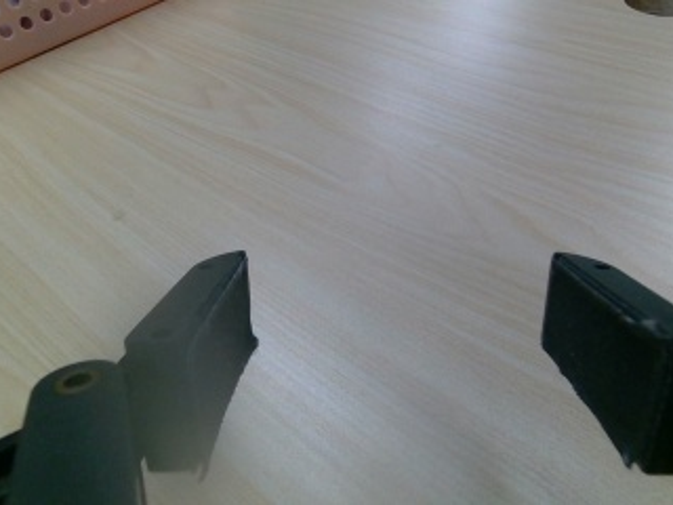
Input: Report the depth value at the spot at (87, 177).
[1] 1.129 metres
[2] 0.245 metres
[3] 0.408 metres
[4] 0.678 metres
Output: [2]
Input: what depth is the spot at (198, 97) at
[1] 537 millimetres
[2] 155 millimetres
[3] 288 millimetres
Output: [3]
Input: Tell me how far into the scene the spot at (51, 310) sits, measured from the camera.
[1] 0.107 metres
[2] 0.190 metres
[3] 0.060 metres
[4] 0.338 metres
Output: [2]
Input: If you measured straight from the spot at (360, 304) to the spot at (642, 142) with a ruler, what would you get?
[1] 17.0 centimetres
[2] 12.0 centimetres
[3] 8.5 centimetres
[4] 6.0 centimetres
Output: [1]
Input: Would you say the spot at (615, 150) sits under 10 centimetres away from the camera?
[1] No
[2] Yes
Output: [1]
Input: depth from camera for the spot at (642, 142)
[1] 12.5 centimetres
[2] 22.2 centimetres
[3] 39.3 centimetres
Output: [2]
